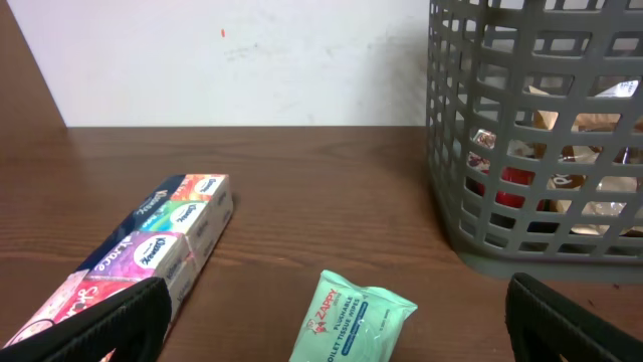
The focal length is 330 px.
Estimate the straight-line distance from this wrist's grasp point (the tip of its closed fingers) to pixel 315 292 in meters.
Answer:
0.189

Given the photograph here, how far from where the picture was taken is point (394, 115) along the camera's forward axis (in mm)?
602

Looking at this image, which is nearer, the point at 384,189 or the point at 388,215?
the point at 388,215

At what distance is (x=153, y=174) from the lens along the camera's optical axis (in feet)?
1.605

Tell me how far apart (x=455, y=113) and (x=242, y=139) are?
0.403 metres

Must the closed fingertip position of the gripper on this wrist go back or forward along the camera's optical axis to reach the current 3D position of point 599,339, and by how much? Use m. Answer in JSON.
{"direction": "back", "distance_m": 0.040}

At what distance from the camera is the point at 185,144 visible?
57.5 cm

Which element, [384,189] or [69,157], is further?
[69,157]

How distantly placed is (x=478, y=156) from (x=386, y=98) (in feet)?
1.136

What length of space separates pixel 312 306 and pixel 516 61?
21.8 cm

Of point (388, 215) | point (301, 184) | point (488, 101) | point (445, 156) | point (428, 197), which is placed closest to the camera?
point (488, 101)

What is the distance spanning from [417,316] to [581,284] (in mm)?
157

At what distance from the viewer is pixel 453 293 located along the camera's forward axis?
0.293 m

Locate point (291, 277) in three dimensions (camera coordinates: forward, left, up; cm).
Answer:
(31.5, 3.1, -9.2)

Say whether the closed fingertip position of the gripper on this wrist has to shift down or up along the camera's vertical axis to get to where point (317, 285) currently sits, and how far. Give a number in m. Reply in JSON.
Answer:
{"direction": "down", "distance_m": 0.057}

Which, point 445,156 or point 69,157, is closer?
point 445,156

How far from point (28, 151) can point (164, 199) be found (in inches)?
16.94

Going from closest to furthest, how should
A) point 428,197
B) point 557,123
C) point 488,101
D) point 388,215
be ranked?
point 557,123
point 488,101
point 388,215
point 428,197

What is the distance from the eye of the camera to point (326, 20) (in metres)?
0.526

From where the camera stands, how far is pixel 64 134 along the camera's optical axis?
2.070 feet

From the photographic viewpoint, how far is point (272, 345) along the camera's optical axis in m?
0.257

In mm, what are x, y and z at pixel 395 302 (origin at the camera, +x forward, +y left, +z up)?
(270, -59, -100)

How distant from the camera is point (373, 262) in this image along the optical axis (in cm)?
32.7

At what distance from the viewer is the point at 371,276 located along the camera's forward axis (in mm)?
312

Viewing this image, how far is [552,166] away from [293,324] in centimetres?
22.7

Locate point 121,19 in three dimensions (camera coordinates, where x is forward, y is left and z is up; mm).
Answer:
(548, 345, 275)

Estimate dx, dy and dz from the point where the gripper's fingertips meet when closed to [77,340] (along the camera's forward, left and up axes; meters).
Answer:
(-0.032, 0.048, 0.002)
